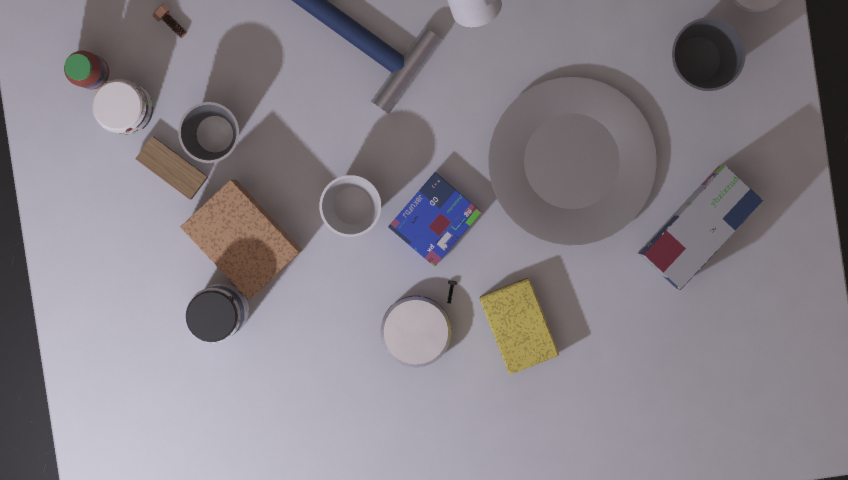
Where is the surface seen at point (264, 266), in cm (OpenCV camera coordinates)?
(-18.7, 3.1, 271.8)

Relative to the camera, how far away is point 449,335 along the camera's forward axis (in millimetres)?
2770

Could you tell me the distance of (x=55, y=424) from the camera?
9.206 ft

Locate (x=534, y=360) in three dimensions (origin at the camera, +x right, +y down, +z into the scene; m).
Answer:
(0.132, 0.144, 2.765)

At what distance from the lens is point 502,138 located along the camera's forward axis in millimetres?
2785

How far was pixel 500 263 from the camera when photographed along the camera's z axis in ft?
9.192

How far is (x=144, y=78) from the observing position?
279.7 cm

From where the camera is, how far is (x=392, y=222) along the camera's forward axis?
2.773 m

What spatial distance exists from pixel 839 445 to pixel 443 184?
1.887ft

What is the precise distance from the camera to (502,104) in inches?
110.13

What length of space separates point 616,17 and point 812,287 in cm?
40.3

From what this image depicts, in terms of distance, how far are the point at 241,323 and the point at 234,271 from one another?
62mm

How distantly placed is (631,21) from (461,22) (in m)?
0.309

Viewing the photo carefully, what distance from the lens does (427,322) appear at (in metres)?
2.768
